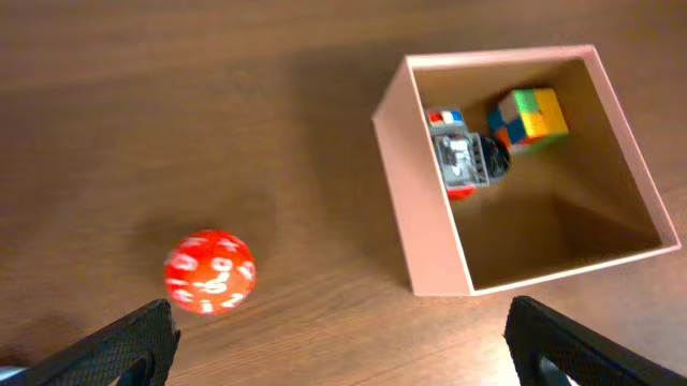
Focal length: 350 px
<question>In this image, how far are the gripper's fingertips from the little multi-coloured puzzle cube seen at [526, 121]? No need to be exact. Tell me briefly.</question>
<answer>Straight-line range from the fingertips to the little multi-coloured puzzle cube seen at [526, 121]: 32 centimetres.</answer>
